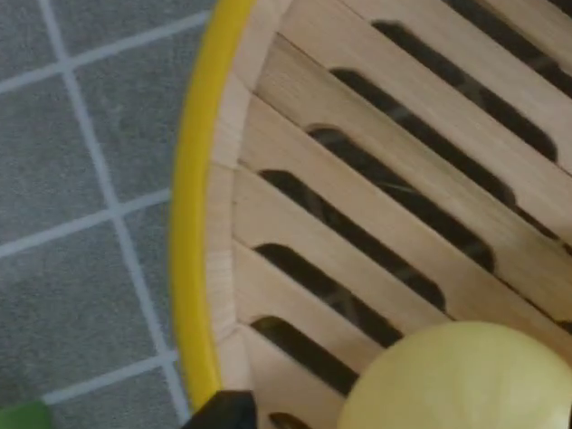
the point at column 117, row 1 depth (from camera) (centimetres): 22.6
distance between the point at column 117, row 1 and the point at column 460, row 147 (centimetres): 10.3
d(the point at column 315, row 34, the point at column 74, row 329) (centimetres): 10.1
